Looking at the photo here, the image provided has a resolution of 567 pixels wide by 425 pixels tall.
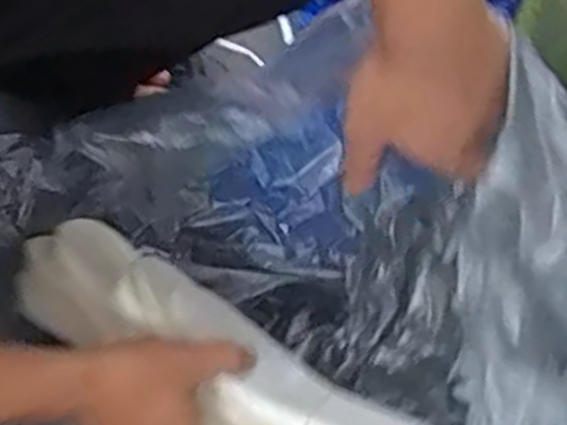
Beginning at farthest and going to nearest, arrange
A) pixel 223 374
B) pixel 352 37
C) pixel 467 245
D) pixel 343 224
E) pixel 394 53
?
pixel 343 224
pixel 352 37
pixel 223 374
pixel 467 245
pixel 394 53

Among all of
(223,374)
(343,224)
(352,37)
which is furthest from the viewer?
(343,224)

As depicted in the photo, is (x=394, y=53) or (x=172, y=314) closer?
(x=394, y=53)

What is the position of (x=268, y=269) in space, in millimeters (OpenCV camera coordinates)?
(-13, 50, 708)

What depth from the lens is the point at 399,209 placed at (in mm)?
679

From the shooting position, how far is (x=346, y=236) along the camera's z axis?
0.73 meters

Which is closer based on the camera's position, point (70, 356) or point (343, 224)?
point (70, 356)

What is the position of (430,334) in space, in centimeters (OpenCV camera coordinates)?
(11.4, 9.5, 63.7)

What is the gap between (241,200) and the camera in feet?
2.53

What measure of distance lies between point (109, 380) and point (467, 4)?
0.962 feet

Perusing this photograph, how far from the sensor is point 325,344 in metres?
0.67

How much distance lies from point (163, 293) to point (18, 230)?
5.19 inches

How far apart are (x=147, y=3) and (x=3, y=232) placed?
8.07 inches

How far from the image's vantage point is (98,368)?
0.48 metres

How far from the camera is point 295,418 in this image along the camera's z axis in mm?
537

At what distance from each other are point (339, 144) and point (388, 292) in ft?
0.50

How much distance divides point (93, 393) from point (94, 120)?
190 millimetres

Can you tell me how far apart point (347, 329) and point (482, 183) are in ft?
0.81

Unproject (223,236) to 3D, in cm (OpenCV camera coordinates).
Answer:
(-5.7, 2.3, 76.8)

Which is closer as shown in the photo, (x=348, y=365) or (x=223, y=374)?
(x=223, y=374)

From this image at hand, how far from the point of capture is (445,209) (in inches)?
24.69

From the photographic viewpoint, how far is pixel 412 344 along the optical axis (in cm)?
63.8

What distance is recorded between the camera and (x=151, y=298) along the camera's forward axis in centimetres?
57.0
